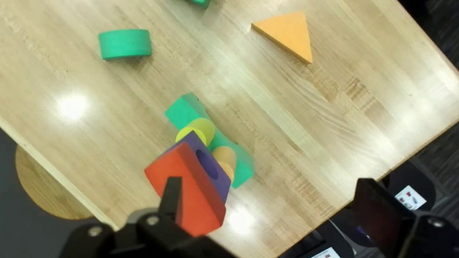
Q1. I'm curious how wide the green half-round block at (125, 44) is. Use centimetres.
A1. 4.0 centimeters

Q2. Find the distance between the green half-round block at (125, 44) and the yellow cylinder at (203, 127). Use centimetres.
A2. 19.1 centimeters

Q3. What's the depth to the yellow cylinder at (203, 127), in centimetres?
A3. 39.1 centimeters

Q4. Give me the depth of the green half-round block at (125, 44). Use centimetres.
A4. 46.6 centimeters

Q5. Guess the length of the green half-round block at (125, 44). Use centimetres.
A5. 7.6 centimeters

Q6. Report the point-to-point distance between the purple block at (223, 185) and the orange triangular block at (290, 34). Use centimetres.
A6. 24.0 centimeters

